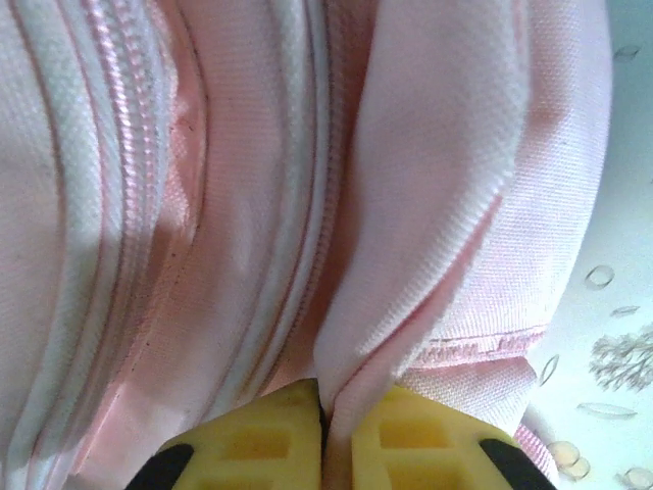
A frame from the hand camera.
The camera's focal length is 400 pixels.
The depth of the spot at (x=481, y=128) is 6.3 centimeters.
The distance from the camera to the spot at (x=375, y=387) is 7.1 centimeters.
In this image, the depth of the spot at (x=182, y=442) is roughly 6.3 centimeters.
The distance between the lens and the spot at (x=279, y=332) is 9.3 centimeters.
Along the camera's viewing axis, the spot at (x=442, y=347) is 8.3 centimeters out.
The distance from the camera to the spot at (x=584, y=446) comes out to 12.4 centimeters.
